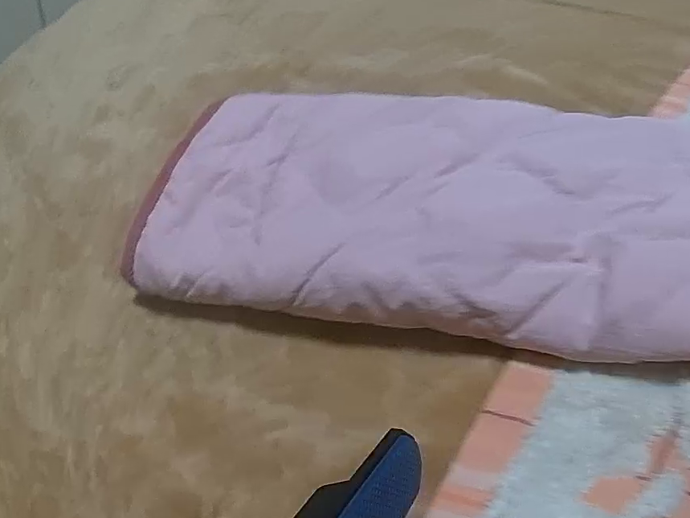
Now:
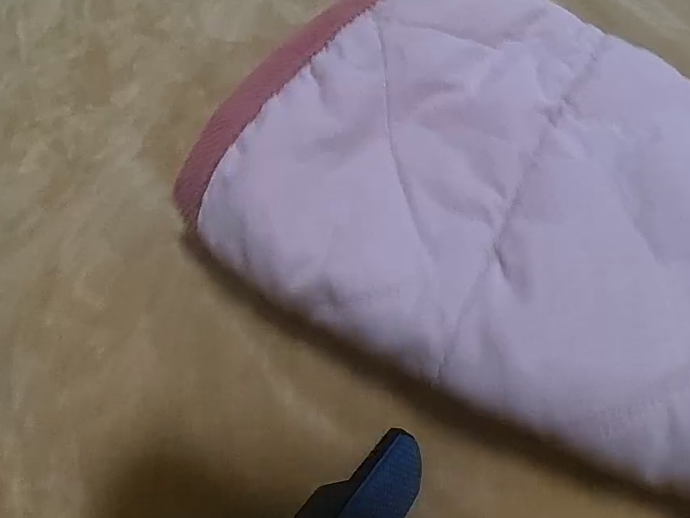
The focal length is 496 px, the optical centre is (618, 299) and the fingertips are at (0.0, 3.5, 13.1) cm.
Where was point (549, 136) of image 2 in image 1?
[276, 172]
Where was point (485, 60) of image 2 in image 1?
[244, 149]
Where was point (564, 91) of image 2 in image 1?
[287, 144]
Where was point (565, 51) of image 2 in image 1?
[289, 122]
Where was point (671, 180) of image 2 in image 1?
[345, 163]
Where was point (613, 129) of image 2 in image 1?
[313, 152]
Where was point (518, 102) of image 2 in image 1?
[258, 164]
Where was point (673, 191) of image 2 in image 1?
[345, 168]
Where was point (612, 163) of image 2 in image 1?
[312, 169]
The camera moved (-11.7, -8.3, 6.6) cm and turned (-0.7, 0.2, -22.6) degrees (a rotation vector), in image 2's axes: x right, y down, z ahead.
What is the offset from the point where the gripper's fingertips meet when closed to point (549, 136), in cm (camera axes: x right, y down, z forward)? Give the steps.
Same point in image 1: (276, 172)
Lens distortion: too large to triangulate
Estimated depth ≈ 13.6 cm
Right of the camera ≈ -2.0 cm
Down from the camera ≈ -4.7 cm
From the fingertips = (right, down, depth) − fingertips = (-2.0, -4.7, 13.6) − (0.0, 3.5, 13.1) = (-2.0, -8.2, 0.5) cm
If I closed now, would that point be between the fingertips? no
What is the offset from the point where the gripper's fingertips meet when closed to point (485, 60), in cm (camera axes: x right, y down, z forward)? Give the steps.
Same point in image 1: (244, 149)
Lens distortion: too large to triangulate
Estimated depth ≈ 13.8 cm
Right of the camera ≈ -4.1 cm
Down from the camera ≈ -7.4 cm
From the fingertips = (right, down, depth) − fingertips = (-4.1, -7.4, 13.8) − (0.0, 3.5, 13.1) = (-4.1, -10.9, 0.7) cm
If I closed now, would that point be between the fingertips? no
